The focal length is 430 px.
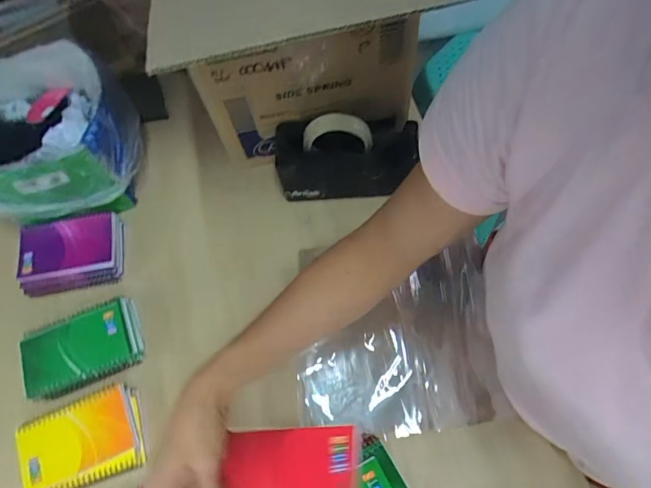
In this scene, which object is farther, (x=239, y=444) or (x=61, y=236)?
(x=61, y=236)

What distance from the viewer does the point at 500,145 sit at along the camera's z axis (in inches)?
8.97

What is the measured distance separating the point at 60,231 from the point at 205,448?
43.9cm

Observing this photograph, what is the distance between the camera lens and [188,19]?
1.561 feet

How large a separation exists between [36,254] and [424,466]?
0.603 metres

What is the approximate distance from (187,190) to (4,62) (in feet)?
0.989

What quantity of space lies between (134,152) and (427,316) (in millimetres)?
492

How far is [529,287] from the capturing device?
242 mm

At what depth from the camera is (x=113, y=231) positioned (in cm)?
64.6

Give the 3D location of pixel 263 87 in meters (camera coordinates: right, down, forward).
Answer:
(-0.078, -0.198, 0.559)

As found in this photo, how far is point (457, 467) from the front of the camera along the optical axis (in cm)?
52.1

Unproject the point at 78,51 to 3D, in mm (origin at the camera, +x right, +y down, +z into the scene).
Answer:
(-345, -270, 632)

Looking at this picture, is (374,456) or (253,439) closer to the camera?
(253,439)

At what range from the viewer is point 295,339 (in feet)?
1.283

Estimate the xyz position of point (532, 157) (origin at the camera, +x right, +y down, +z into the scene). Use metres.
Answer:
(0.104, -0.043, 0.215)

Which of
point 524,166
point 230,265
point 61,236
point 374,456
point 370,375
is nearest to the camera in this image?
point 524,166

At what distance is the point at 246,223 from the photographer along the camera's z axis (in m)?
0.700

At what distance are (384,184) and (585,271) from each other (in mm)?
433

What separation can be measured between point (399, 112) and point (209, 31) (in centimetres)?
30.2

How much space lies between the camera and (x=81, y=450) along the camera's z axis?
514mm

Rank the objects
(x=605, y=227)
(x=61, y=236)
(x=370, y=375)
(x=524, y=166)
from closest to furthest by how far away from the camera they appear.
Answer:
(x=605, y=227)
(x=524, y=166)
(x=370, y=375)
(x=61, y=236)

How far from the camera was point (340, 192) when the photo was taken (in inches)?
25.04
